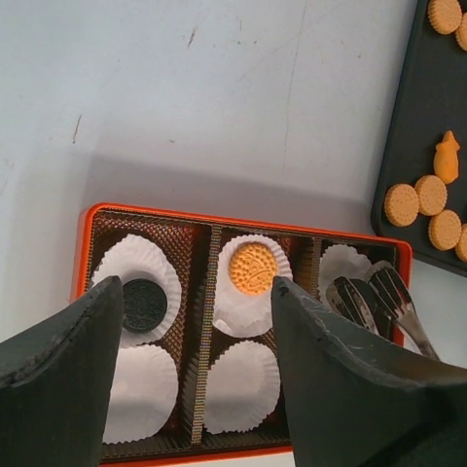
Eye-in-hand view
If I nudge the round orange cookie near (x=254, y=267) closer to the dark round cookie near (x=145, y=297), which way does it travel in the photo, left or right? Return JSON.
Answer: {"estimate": "left"}
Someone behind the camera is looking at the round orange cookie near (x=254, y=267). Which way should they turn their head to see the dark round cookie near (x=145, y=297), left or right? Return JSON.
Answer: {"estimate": "left"}
